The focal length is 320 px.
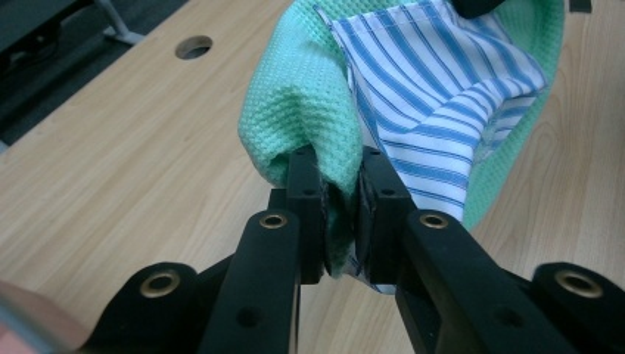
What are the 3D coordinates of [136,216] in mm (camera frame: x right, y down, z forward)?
(-156, 34, 282)

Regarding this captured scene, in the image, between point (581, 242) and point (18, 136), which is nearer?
point (581, 242)

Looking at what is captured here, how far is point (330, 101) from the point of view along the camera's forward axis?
95 mm

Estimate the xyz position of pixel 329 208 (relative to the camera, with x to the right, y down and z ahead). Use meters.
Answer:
(0.005, 0.010, 0.098)

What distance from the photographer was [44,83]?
1.540 m

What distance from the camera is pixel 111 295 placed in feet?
0.804

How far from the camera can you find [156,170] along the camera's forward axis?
12.08 inches

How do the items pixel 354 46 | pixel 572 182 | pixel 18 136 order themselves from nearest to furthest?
pixel 354 46, pixel 572 182, pixel 18 136

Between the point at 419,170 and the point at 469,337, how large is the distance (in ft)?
0.239

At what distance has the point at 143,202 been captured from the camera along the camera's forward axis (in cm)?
28.8

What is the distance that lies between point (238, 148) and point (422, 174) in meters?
0.226

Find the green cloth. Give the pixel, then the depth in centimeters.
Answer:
(302, 111), 9.7 centimeters

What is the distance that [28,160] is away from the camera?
13.22 inches

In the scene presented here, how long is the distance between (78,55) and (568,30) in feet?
6.633

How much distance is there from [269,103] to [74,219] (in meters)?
0.284

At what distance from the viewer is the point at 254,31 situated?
41.1 cm

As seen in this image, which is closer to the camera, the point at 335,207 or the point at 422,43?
the point at 335,207

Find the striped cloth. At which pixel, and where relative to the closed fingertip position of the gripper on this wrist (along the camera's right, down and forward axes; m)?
(434,81), offset (0.038, -0.040, 0.014)

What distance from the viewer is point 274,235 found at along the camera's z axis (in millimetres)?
69
